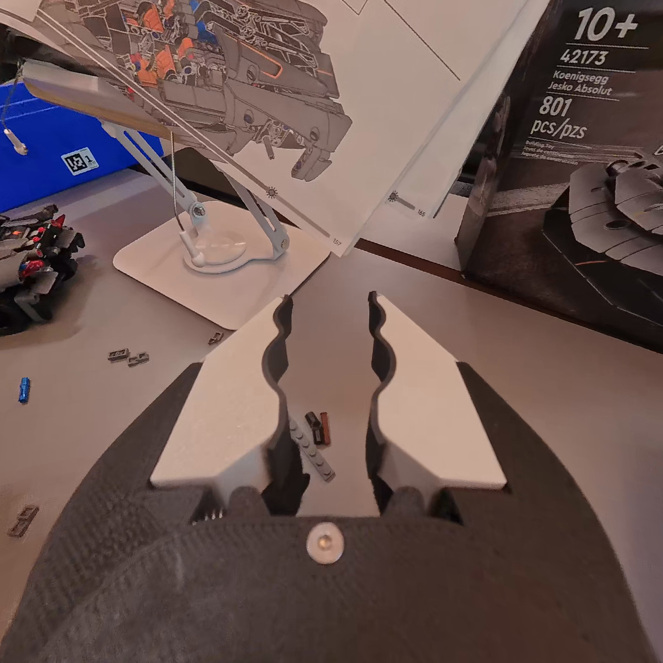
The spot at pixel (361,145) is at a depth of 164 millimeters.
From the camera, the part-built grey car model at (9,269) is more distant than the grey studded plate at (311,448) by 45 millimeters.
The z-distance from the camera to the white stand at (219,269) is 342 millimeters.
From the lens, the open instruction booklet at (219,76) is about 154 millimeters away.
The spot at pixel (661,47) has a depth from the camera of 165 millimeters.
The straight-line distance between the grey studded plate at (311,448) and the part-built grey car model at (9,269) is 300 millimeters.
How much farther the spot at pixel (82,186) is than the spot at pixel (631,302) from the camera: 240 millimeters.
